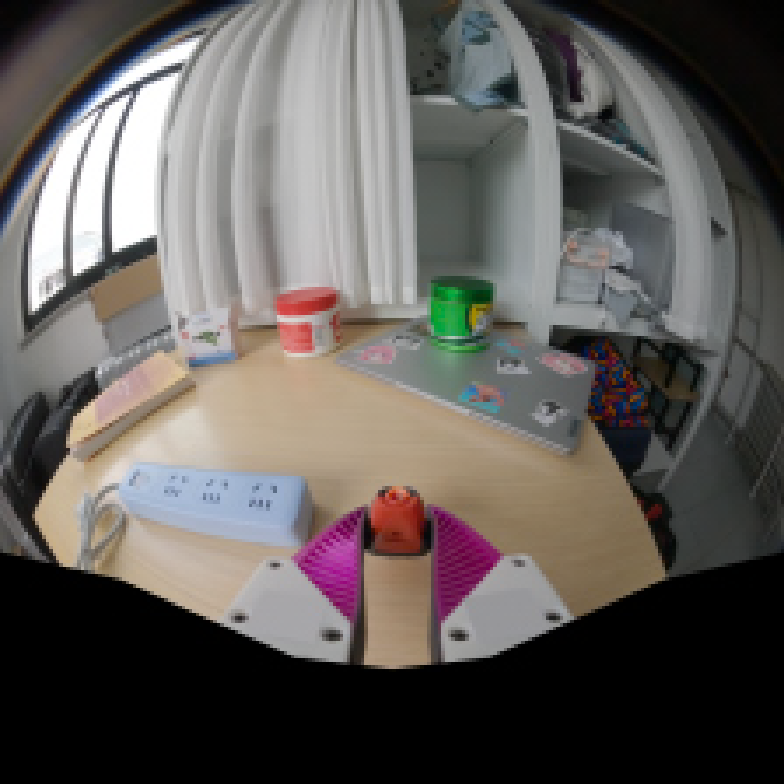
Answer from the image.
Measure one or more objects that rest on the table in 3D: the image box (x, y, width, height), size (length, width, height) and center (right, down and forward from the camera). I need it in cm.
1. light blue power strip: [119, 462, 193, 84]; [19.8, 4.5, 3.4]; [-15.4, 9.1, 19.5] cm

